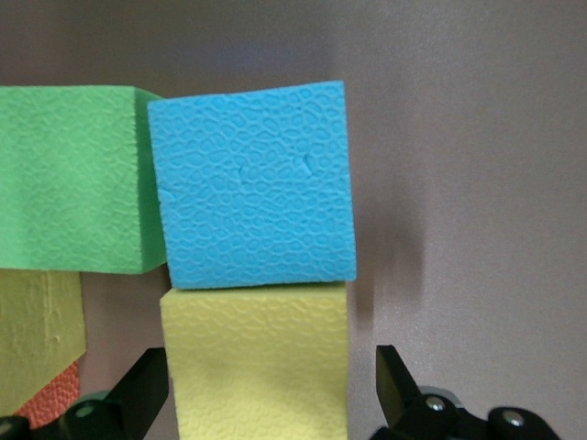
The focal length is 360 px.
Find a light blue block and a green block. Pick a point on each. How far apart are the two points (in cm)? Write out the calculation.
Light blue block: pixel (251, 164), depth ≈ 10.2 cm
Green block: pixel (80, 210), depth ≈ 11.0 cm
Gap in the image plane ≈ 5.6 cm
Depth gap = 11.0 - 10.2 = 0.8 cm
Total distance = √(gap in the image plane² + depth gap²) = √(5.6² + 0.8²) = 5.7 cm
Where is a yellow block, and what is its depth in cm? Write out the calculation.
Pixel: (258, 355)
Edge pixels: (169, 368), (347, 361)
Apparent size = √((347 - 169)² + (368 - 361)²) = 178 px
True size ≈ 5.6 cm
Depth = focal length × true size / apparent size = 360 × 5.6 / 178 = 11.3 cm
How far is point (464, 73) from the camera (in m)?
0.149
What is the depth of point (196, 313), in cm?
10.9
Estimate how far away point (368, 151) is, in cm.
15.8
